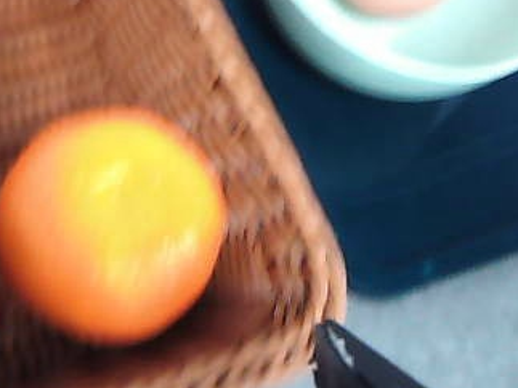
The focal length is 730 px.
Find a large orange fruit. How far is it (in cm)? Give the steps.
Pixel: (111, 207)
Endpoints: (30, 143), (192, 305)
Size in the image = √((192 - 30)² + (305 - 143)²) = 229 px
Physical size ≈ 7.6 cm
Distance from the camera = focal length · physical size / size in the image = 730 · 7.6 / 229 = 24.2 cm
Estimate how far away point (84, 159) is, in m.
0.233
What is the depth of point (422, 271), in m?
0.311
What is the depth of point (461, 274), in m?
0.316
